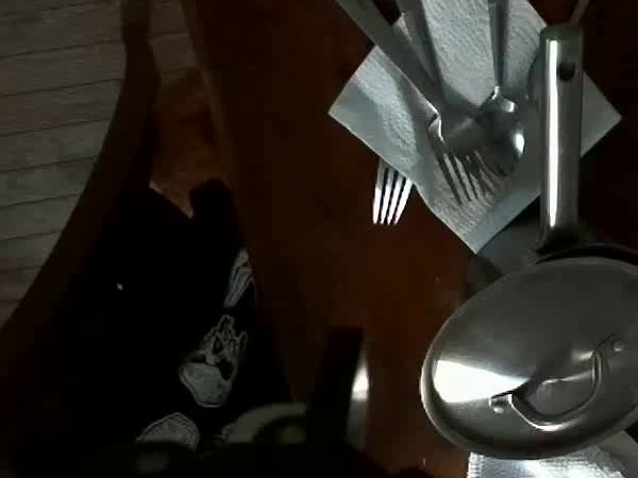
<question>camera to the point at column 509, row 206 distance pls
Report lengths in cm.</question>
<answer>55.7 centimetres from the camera.</answer>
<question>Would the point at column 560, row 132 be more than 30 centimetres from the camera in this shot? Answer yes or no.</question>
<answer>yes</answer>
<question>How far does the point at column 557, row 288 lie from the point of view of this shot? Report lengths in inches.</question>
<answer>Looks like 19.5 inches.</answer>
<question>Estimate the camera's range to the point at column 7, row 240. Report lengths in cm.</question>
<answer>It's roughly 139.5 centimetres from the lens.</answer>
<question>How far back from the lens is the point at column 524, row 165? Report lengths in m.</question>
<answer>Approximately 0.543 metres.</answer>
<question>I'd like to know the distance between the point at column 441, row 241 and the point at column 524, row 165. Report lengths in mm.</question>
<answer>Looks like 83 millimetres.</answer>
